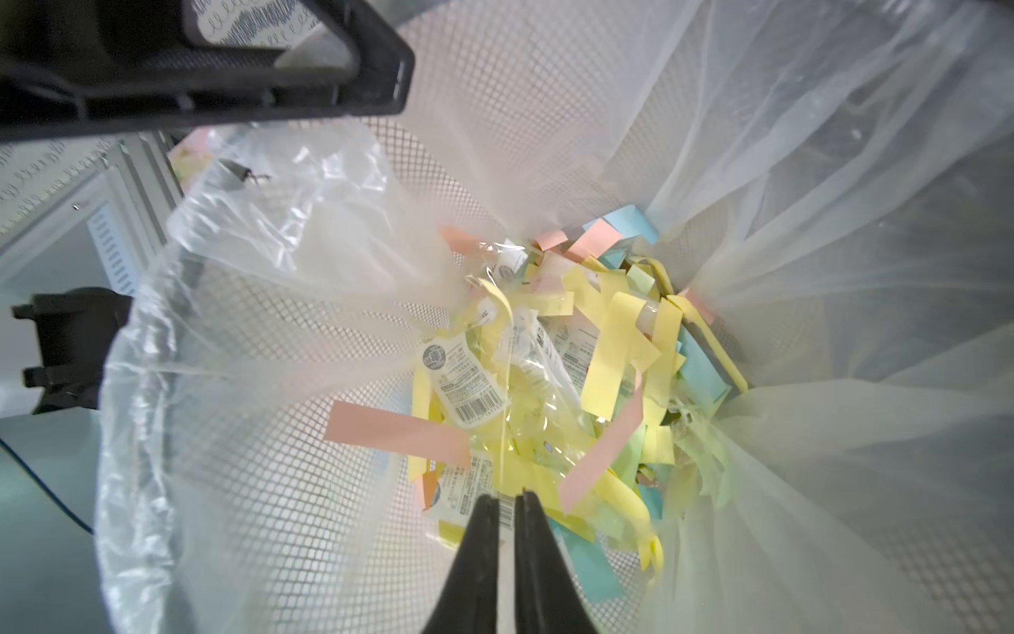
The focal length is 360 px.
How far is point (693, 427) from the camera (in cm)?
19.1
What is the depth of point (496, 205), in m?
0.182
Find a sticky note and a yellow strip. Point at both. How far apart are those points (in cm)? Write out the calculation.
Sticky note: pixel (593, 571), depth ≈ 18.8 cm
Yellow strip: pixel (607, 366), depth ≈ 20.7 cm
Gap in the image plane ≈ 9.9 cm
Depth gap = 20.7 - 18.8 = 1.9 cm
Total distance = √(gap in the image plane² + depth gap²) = √(9.9² + 1.9²) = 10.1 cm
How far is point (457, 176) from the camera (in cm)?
14.9
